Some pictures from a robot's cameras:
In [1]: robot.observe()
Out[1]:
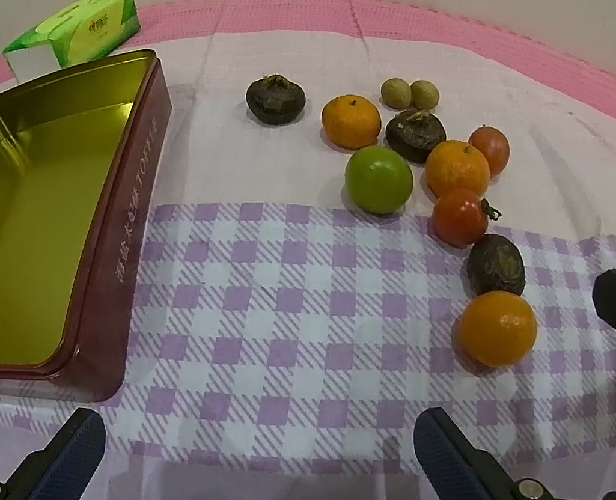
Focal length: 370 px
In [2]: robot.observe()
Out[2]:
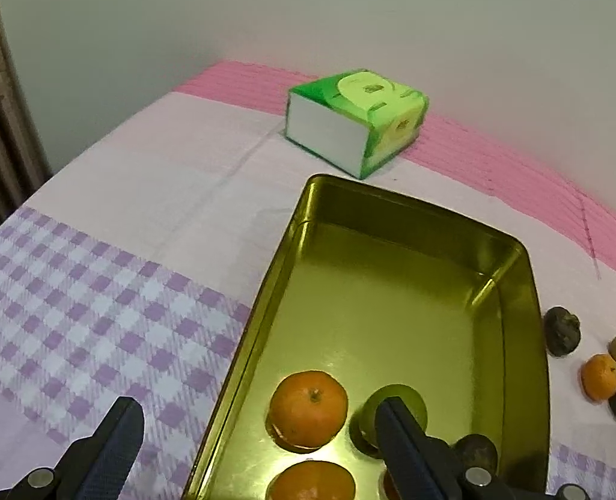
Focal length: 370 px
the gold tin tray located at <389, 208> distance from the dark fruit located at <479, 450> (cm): 17.5
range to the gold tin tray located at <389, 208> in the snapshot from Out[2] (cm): 27.0
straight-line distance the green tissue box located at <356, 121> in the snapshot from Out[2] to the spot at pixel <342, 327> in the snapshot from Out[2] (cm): 18.3
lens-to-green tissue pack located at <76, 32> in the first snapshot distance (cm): 27.7
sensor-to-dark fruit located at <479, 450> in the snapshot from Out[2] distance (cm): 17.0
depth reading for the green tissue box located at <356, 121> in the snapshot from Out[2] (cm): 31.5
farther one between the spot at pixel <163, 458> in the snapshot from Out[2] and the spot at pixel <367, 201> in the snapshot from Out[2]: spot at pixel <367, 201> in the snapshot from Out[2]
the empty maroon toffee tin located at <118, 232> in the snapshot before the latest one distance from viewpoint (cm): 15.9
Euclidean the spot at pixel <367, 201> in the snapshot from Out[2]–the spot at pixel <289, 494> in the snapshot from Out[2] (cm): 20.0
